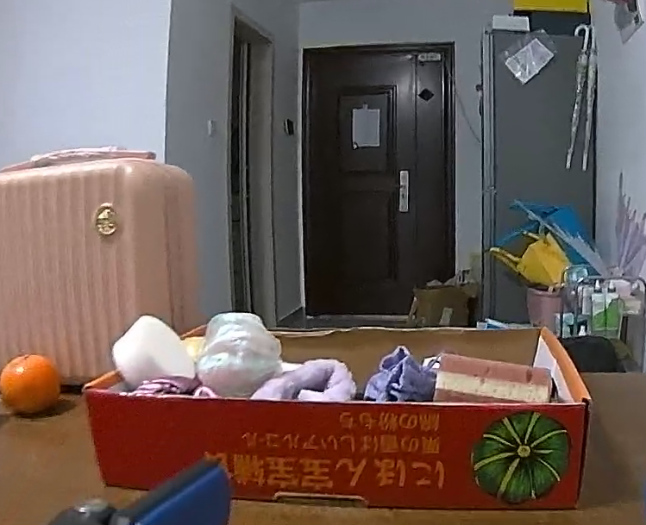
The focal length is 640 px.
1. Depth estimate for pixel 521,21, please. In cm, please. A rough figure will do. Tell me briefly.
The distance from the camera to pixel 521,21 is 291cm.
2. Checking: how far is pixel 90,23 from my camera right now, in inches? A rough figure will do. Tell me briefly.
Relative to the camera, pixel 90,23 sits at a depth of 114in.
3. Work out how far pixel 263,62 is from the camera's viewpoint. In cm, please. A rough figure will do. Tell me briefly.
The z-distance from the camera to pixel 263,62 is 421cm.
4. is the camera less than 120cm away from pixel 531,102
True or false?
False.
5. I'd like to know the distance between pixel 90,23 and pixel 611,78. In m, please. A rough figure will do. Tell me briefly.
The distance of pixel 90,23 from pixel 611,78 is about 2.44m.
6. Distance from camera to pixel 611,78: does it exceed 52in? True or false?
True.
